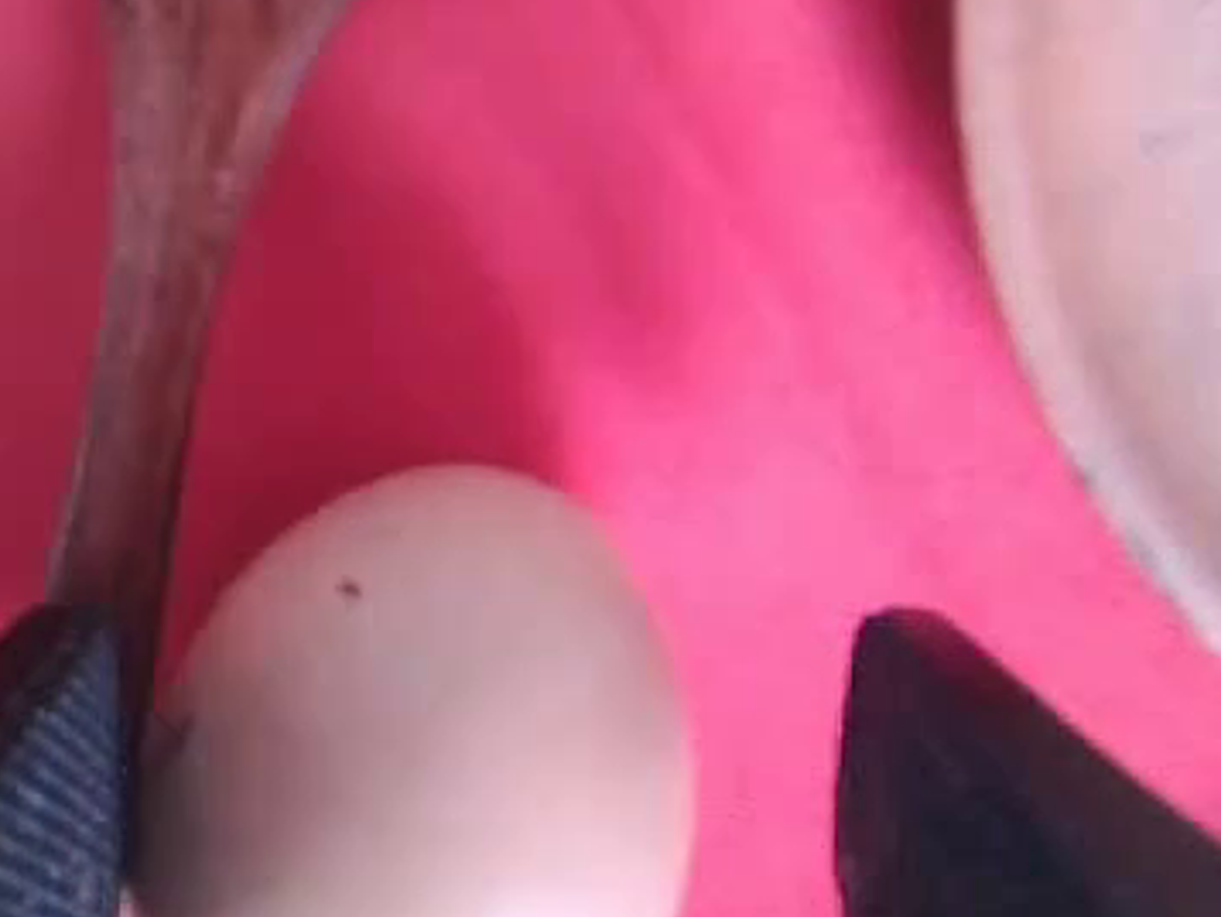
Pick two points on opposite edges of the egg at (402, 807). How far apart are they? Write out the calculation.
Physical size ≈ 3.8 cm
Edges: (145, 807), (692, 807)
Size in pixels = 692 − 145 = 547 px
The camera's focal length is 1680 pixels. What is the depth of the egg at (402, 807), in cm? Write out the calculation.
Distance = focal length × physical size / size in pixels = 1680 × 3.8 / 547 = 11.7 cm
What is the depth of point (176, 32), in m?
0.122
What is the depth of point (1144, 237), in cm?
12.4
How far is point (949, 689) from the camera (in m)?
0.102
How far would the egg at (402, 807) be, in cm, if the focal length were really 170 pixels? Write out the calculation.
Distance = focal length × physical size / size in pixels = 170 × 3.8 / 547 = 1.2 cm
